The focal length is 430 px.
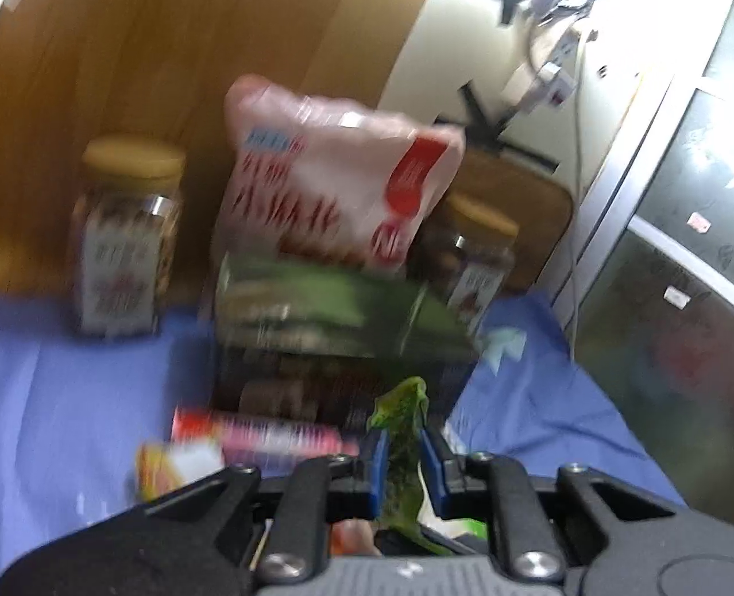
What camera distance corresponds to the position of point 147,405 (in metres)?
0.283

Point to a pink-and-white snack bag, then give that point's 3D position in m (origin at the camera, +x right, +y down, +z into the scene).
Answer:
(336, 185), at (-0.028, -0.102, 0.376)

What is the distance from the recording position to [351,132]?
36.5 cm

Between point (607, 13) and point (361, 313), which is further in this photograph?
point (607, 13)

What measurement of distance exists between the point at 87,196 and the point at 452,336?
31.9cm

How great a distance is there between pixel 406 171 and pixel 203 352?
258 millimetres

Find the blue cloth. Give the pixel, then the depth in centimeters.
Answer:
[55, 403], 24.1 centimeters

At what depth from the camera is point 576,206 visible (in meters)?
0.641

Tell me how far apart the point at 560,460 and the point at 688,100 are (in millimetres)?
577

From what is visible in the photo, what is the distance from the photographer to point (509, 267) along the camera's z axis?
47.3 cm

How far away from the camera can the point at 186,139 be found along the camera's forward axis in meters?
0.357

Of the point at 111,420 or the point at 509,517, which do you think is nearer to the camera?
the point at 509,517

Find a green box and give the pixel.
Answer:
(331, 311)

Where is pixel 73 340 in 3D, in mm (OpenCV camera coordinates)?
(-255, 30, 305)

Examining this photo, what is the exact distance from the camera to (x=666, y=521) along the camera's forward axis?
2.18 inches

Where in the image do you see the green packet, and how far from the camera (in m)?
(402,443), 0.137 m

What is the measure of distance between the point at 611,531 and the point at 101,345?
1.230 ft

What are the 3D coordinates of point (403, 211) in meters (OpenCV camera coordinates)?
(0.035, -0.086, 0.417)

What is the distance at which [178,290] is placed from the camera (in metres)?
0.414

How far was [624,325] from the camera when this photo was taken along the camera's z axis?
22.89 inches

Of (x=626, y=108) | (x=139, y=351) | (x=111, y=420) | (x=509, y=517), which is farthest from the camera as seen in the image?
(x=626, y=108)
